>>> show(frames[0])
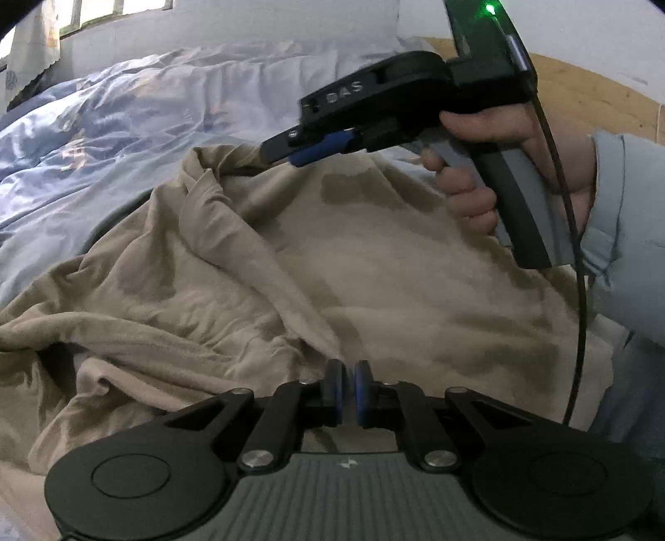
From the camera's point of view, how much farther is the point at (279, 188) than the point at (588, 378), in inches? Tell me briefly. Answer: Around 3.2 inches deeper.
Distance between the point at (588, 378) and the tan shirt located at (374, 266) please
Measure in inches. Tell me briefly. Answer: approx 8.2 inches
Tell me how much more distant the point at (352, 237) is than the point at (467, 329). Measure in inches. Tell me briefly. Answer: Depth difference is 2.0 inches.
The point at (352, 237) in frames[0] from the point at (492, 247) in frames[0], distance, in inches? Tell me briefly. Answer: Estimated: 5.3 inches.
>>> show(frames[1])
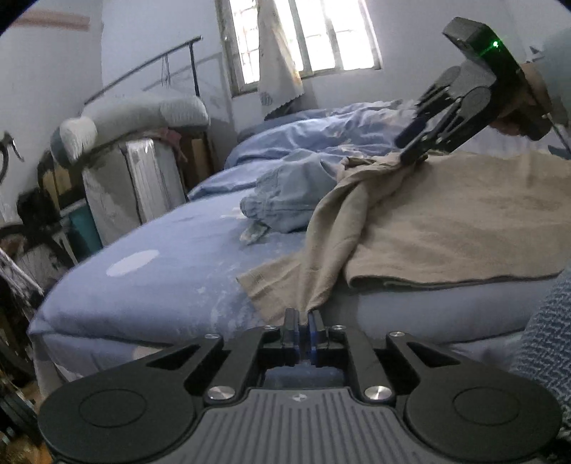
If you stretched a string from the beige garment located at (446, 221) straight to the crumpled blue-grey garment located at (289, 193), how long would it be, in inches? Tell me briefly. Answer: About 7.5 inches, straight-line.
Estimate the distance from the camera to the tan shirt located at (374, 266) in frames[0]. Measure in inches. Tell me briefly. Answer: Roughly 9.8 inches from the viewpoint.
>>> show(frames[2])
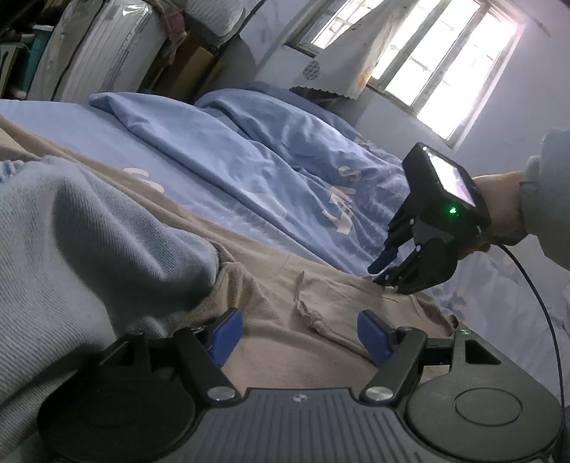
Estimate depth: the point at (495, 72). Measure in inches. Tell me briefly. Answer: About 34.1 inches from the camera.
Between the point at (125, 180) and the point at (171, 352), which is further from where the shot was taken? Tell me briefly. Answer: It's the point at (125, 180).
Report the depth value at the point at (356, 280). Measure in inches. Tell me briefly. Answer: About 12.0 inches.
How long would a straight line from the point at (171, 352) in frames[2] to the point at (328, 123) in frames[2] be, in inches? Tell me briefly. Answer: About 39.2 inches, straight-line.
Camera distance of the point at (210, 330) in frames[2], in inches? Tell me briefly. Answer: Maybe 4.2 inches.
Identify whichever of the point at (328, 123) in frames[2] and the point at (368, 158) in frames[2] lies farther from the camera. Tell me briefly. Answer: It's the point at (328, 123) in frames[2].
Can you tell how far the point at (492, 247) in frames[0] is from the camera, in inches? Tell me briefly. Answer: Its depth is about 10.8 inches.
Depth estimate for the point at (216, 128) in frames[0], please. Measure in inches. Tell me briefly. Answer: Depth: 24.5 inches.
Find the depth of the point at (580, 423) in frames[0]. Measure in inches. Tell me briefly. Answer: Close to 6.5 inches.
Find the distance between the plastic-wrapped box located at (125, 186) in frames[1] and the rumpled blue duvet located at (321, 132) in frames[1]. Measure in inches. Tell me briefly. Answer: I'd say 33.1 inches.
